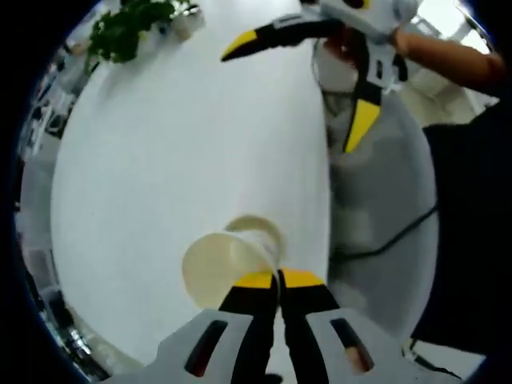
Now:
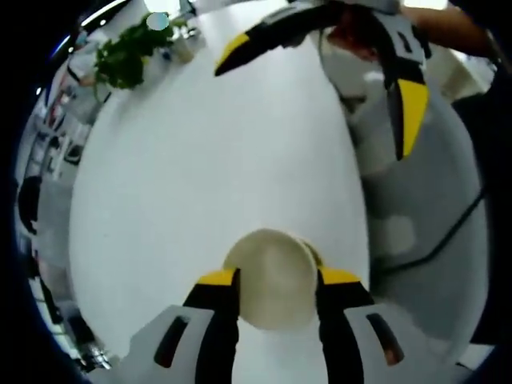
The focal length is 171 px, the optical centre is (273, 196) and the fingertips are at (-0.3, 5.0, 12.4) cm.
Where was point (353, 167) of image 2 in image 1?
[324, 166]
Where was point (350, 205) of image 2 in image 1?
[318, 200]
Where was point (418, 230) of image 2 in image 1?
[374, 226]
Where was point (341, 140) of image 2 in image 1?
[317, 141]
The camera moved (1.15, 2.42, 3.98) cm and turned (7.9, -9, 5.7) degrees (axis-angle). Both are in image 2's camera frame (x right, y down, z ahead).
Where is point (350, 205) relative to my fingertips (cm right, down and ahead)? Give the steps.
Same point in image 1: (318, 200)
Lens distortion: small
With the camera's turn undone = (318, 200) rotated by (-7.9, 9, -5.7) degrees = (350, 219)
Disparity in y = 219 - 205 = 14 px
Pixels from centre = 219 - 196 = 23 px
Depth = (focal length · move down - pixels from centre · move ahead) / disparity = (171 · 2.42 - 23 · 3.98) / 14 = (413.82 - 91.54) / 14 = 322.28 / 14 = 23.0 cm
Right of the camera ≈ 11.2 cm
Down from the camera ≈ 1.2 cm
From the fingertips = (right, down, depth) - fingertips = (11.2, 1.2, 23.0) - (-0.3, 5.0, 12.4) = (11.5, -3.8, 10.6) cm
If I closed now, would that point be between the fingertips? no
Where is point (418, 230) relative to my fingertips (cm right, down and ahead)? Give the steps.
Same point in image 1: (374, 226)
Lens distortion: too large to triangulate
Estimated depth ≈ 16.8 cm
Right of the camera ≈ 20.0 cm
Down from the camera ≈ 4.5 cm
From the fingertips = (right, down, depth) - fingertips = (20.0, 4.5, 16.8) - (-0.3, 5.0, 12.4) = (20.3, -0.5, 4.4) cm
If I closed now, would that point be between the fingertips? no
